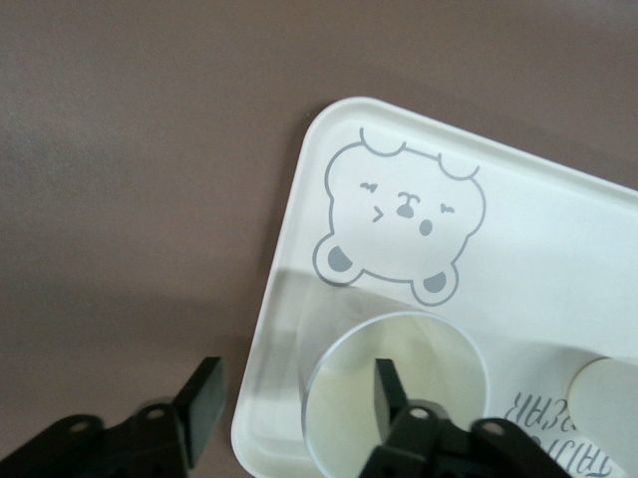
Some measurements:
Operator: Would the hand remain short of the cup seen at (348, 418) following a 8 centimeters forward move along its axis?
Robot: no
Operator: What lateral offset separates the cup seen at (348, 418) from the gripper's fingertips? [centimeters] Number only. Use signs: + is right.
Robot: 2.5
Operator: On the wrist camera, does the arm need to shift up or down to be pointed dead at the cup seen at (348, 418)?
Robot: down
